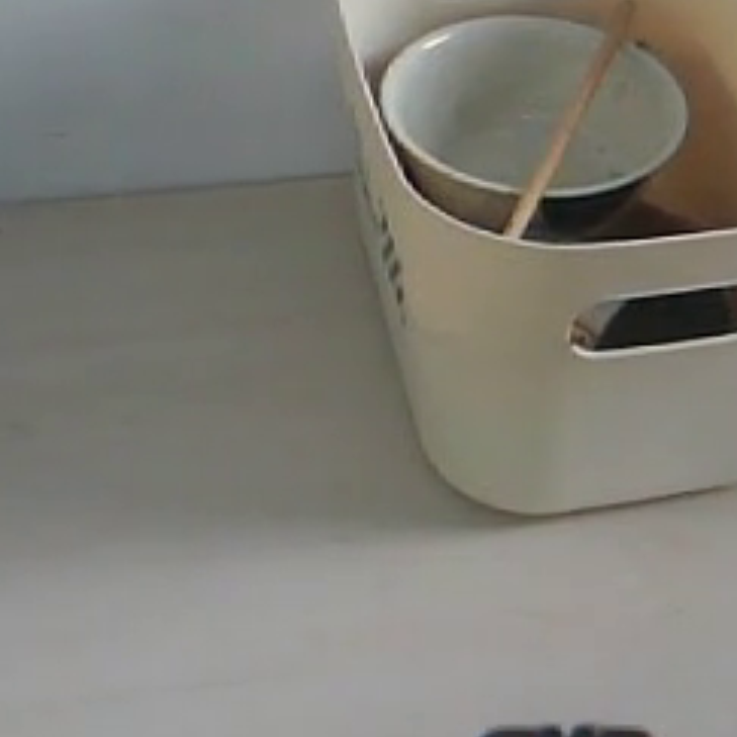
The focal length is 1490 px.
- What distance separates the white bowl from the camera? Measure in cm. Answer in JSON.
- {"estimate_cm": 66.4}
